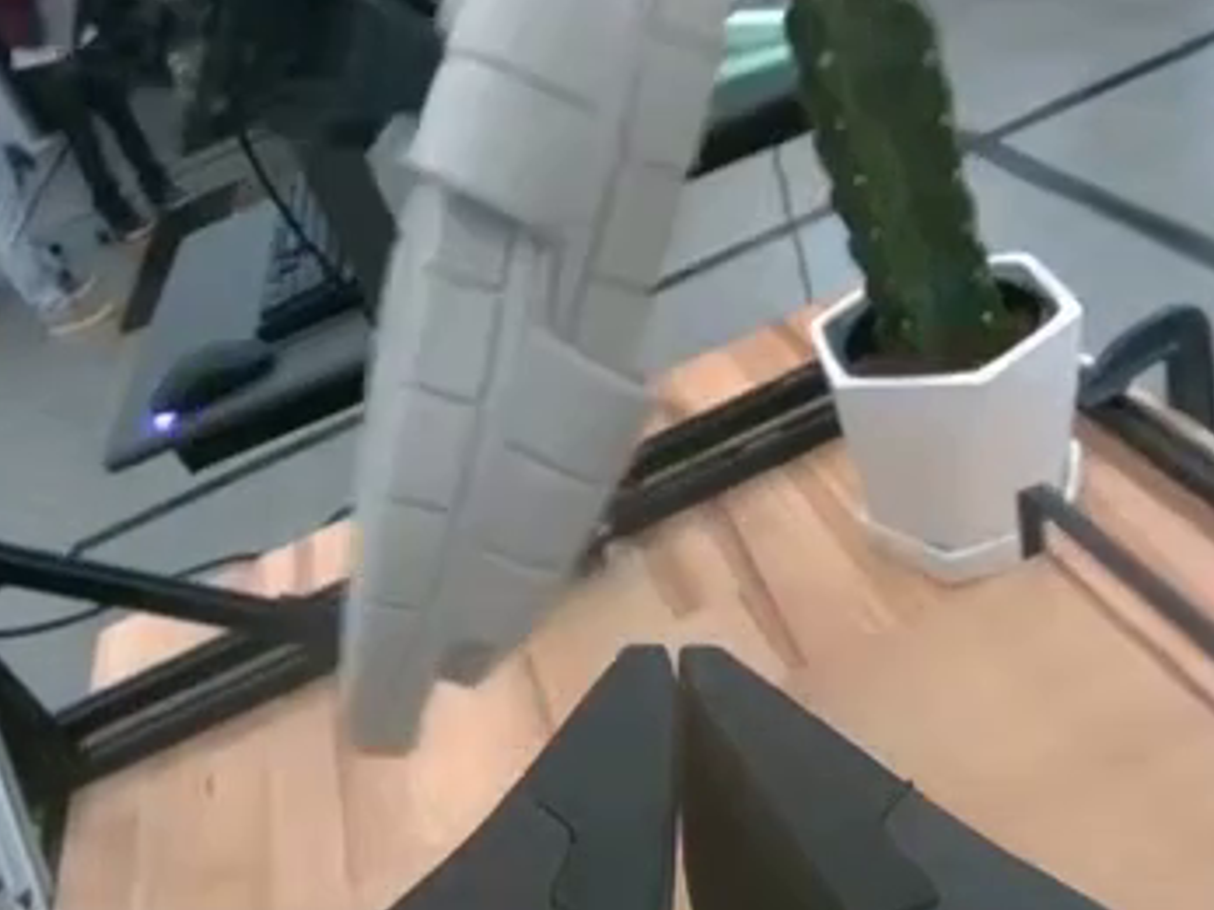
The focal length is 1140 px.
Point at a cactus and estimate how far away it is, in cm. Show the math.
Pixel: (862, 36)
Edges: (821, 159), (951, 118)
Apparent size = √((951 − 821)² + (159 − 118)²) = 136 px
Real size ≈ 6.4 cm
Depth = focal length × real size ÷ apparent size = 1140 × 6.4 ÷ 136 = 53.6 cm
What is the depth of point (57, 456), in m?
3.39
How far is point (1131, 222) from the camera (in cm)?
252.7
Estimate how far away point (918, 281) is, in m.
0.59
